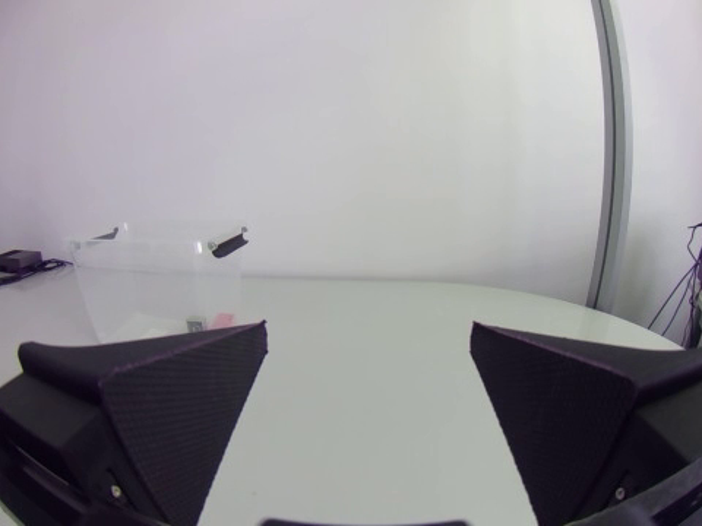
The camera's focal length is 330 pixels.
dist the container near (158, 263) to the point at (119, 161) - 631 millimetres
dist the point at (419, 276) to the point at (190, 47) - 855 millimetres
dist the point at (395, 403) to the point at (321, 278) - 503 millimetres
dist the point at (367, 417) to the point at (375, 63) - 722 millimetres
